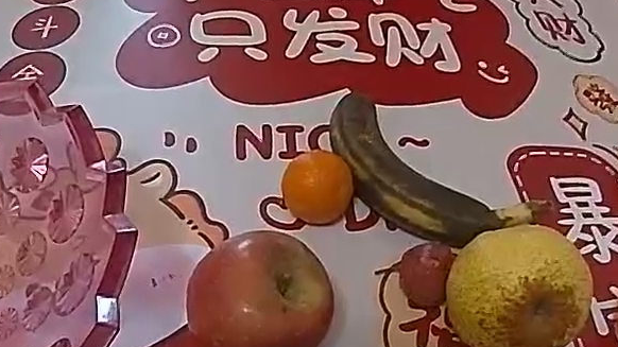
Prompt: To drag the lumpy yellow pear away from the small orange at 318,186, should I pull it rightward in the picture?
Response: Yes

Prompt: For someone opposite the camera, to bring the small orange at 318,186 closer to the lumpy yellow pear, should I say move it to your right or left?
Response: Left

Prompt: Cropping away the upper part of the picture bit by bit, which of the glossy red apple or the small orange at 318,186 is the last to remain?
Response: The glossy red apple

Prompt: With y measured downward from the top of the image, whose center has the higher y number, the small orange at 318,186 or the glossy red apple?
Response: The glossy red apple

